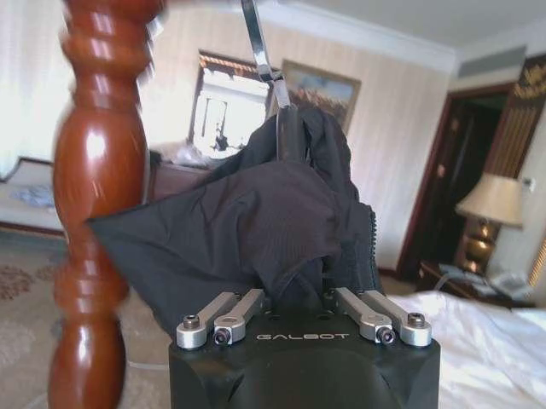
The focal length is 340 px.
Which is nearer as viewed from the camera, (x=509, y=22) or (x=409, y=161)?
(x=509, y=22)

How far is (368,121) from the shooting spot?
3.49 metres

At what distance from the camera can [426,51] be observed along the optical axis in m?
3.42

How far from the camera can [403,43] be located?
3363 millimetres

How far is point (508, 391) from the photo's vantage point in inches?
43.73

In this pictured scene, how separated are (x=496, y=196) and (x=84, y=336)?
265.9cm

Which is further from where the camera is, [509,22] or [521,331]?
[509,22]

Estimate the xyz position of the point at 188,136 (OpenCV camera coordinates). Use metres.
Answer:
(-0.811, -0.685, 3.180)

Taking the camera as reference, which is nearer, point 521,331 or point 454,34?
point 521,331

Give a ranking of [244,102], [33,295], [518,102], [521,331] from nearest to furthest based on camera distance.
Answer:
1. [521,331]
2. [33,295]
3. [518,102]
4. [244,102]

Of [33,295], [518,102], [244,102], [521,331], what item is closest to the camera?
[521,331]

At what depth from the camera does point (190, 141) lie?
3.18 metres

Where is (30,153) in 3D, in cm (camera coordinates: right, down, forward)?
(-224.2, -50.7, 305.5)

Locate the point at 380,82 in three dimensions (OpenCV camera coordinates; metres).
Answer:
(1.076, -1.296, 3.415)

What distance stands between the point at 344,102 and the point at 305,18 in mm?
869

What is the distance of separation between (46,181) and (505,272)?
3.84 meters

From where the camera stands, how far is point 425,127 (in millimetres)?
3600

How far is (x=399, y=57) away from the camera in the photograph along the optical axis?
133.41 inches

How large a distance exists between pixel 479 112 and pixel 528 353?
2885 mm

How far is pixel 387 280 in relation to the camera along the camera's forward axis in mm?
3756

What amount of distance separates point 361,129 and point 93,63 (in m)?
3.47

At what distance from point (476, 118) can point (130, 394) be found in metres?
3.81

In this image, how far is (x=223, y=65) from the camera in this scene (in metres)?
3.09
